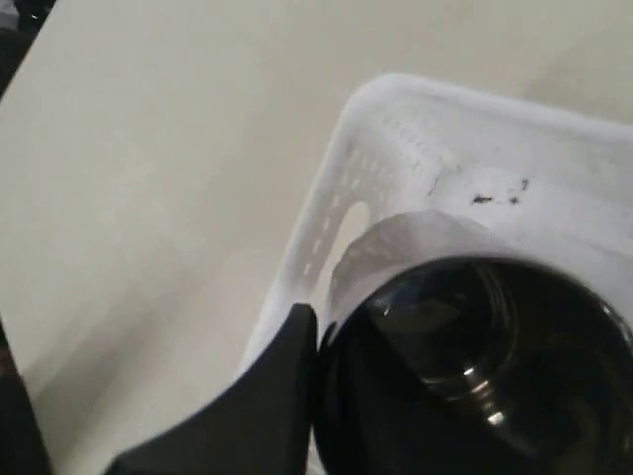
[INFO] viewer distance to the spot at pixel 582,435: 124 mm.
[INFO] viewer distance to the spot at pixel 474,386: 151 mm.
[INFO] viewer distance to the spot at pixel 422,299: 162 mm.
